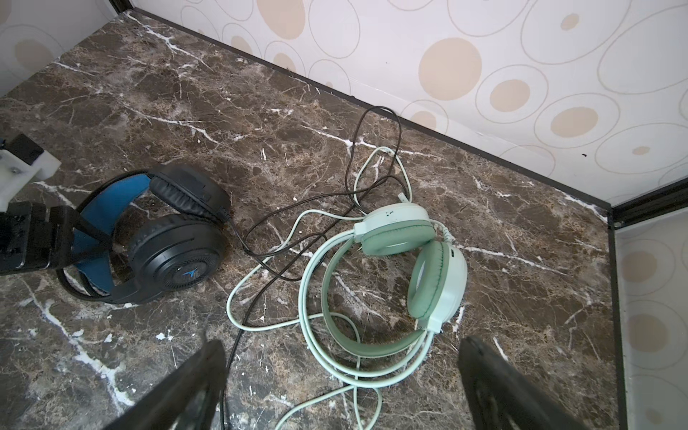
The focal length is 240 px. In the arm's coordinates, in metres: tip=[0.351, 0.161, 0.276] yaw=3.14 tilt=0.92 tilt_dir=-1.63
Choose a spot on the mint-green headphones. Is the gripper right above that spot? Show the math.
Mint-green headphones: at (439, 283)
Spot straight below the gripper: (326, 341)
Gap right in the image ≈ 0.127 m
Gap up in the image ≈ 0.055 m
Image right, in the arm's axes = (cos(yaw), sin(yaw)) = (cos(3.14), sin(3.14)) = (-1.000, 0.002)
Image up, in the arm's axes = (-sin(yaw), cos(yaw)) = (-0.002, -1.000)
Move = gap right · image right + gap up · image up = 0.127 · (-1.000, 0.002) + 0.055 · (-0.002, -1.000) = (-0.127, -0.055) m
Goal = tip + move = (0.351, 0.161) + (-0.127, -0.055) = (0.224, 0.106) m
Length of the move = √((-0.127)² + (-0.055)²) = 0.138 m
Lined up (within 0.02 m)? 0.138 ≥ 0.02, so no
